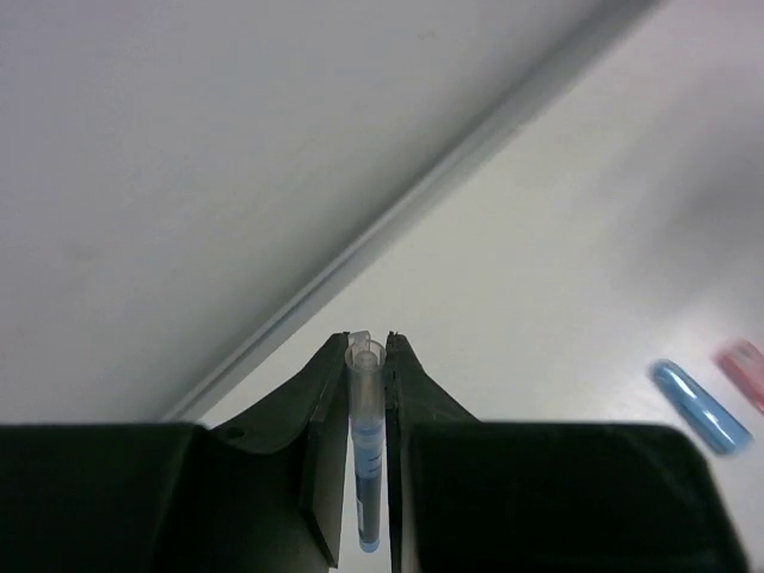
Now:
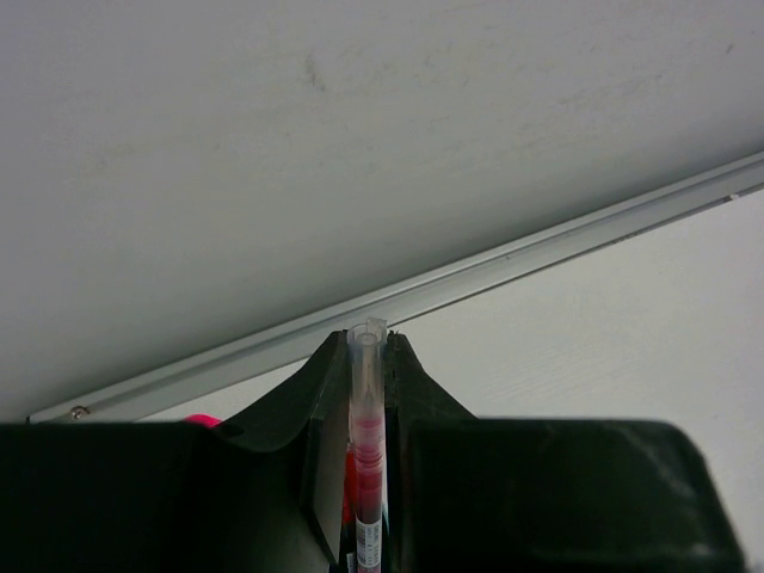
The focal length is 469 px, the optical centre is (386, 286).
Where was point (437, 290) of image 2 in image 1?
[302, 313]
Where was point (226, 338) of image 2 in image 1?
[168, 403]
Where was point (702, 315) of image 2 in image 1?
[501, 261]
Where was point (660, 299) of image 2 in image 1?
[468, 258]
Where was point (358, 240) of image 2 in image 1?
[221, 304]
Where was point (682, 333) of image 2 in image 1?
[486, 283]
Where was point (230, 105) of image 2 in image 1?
[49, 284]
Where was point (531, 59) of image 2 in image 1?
[256, 142]
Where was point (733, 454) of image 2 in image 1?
[526, 372]
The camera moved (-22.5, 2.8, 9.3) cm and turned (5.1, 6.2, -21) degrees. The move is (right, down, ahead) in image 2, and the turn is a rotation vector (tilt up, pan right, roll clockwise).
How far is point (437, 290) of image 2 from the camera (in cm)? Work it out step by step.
Same point in image 1: (302, 313)
Lens distortion: small
With the camera's turn undone = (302, 313) rotated by (-5.1, -6.2, 21) degrees = (237, 313)
Shift in x = 237 - 437 = -200 px
Pixels from centre = 237 - 386 = -149 px
Depth = (focal length · move right - pixels from centre · move ahead) / shift = (469 · (-22.5) - (-149) · 9.3) / (-200) = (-10552.5 - (-1385.7)) / (-200) = -9166.8 / (-200) = 45.8 cm
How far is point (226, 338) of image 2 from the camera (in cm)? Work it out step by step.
Same point in image 1: (168, 403)
Lens distortion: small
With the camera's turn undone = (168, 403) rotated by (-5.1, -6.2, 21) degrees = (60, 353)
Shift in x = 60 - 226 = -166 px
Pixels from centre = 60 - 386 = -326 px
Depth = (focal length · move right - pixels from centre · move ahead) / shift = (469 · (-22.5) - (-326) · 9.3) / (-166) = (-10552.5 - (-3031.8)) / (-166) = -7520.7 / (-166) = 45.3 cm
